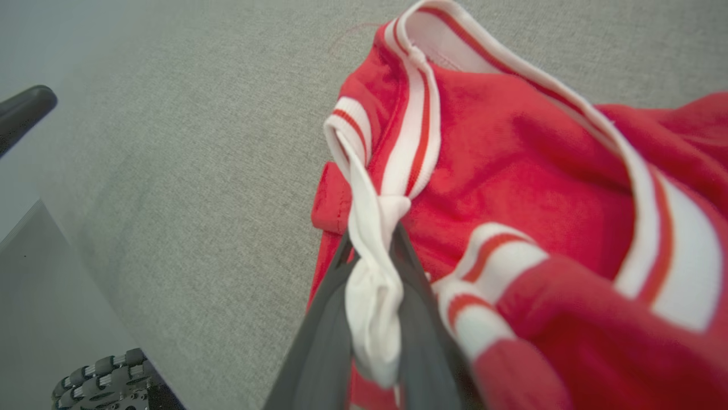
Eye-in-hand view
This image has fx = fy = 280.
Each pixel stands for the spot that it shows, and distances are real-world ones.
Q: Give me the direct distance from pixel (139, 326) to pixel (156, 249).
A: 2.1 inches
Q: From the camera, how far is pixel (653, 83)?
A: 5.0 inches
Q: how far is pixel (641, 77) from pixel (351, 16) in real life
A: 7.6 inches
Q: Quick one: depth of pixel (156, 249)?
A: 7.2 inches
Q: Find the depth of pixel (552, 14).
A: 6.5 inches
